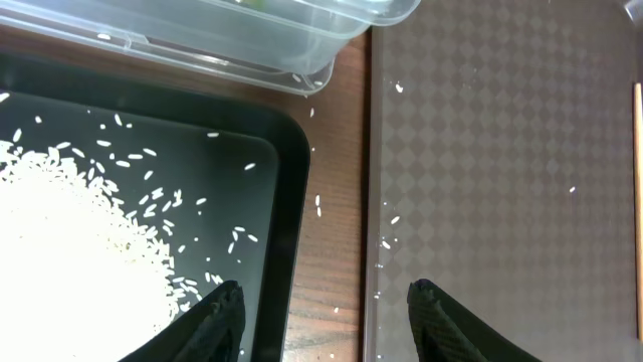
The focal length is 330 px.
What left-right and up-down translation of the end effector aligns it with the black tray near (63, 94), leaving depth alone?
A: left 13.7 centimetres / down 3.9 centimetres B: right 13.7 centimetres / up 3.9 centimetres C: left 13.7 centimetres / up 3.9 centimetres D: right 13.7 centimetres / down 3.9 centimetres
Answer: C
how far ahead of the gripper tips is the black tray along its axis
A: 10.3 centimetres B: 2.3 centimetres C: 3.8 centimetres D: 6.2 centimetres
Answer: A
